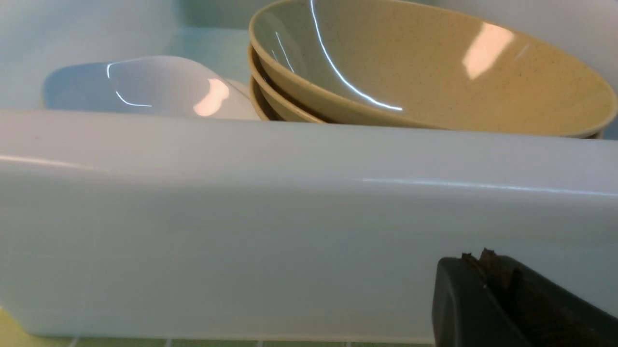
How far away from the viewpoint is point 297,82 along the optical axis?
0.769ft

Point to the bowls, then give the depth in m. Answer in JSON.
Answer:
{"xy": [434, 82], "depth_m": 0.366}

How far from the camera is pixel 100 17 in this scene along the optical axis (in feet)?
1.198

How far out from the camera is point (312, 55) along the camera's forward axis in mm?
347

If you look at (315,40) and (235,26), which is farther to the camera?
(235,26)

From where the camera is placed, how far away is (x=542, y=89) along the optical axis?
30.7cm

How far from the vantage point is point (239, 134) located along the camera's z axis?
15.0 centimetres

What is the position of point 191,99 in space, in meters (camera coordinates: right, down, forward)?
(-0.092, -0.062, 0.337)

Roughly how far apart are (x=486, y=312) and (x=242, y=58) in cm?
47.5

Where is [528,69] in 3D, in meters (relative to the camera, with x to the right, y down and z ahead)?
(0.159, -0.081, 0.321)

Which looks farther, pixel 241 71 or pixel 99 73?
pixel 241 71

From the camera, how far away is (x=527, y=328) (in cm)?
8.9

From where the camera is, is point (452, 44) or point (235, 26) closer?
point (452, 44)

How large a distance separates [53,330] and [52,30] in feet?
0.647

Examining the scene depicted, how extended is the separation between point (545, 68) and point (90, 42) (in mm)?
343

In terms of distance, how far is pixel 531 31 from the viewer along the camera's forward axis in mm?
362

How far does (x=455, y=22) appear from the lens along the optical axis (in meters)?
0.356

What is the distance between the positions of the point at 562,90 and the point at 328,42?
0.174m
